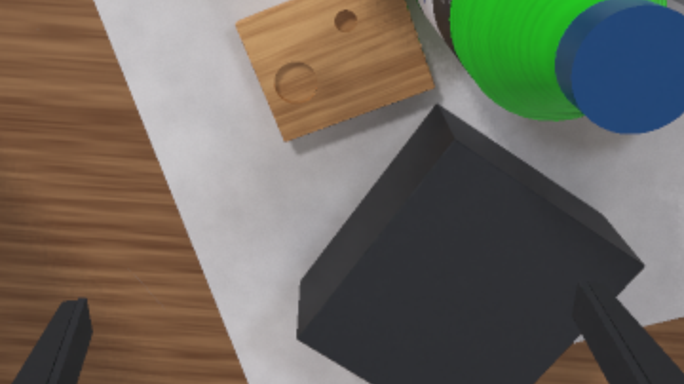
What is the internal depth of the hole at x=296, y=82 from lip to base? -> Approx. 0.004 metres
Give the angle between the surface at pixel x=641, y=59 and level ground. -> Approx. 0°
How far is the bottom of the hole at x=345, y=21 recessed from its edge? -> Approx. 0.006 metres
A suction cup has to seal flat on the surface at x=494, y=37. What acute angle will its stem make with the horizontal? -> Approx. 24°
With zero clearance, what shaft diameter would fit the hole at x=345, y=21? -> Approx. 0.011 metres
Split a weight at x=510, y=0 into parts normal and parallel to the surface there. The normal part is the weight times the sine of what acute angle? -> Approx. 24°
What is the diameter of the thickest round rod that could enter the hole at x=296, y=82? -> Approx. 0.021 metres
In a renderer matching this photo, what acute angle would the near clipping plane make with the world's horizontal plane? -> Approx. 23°
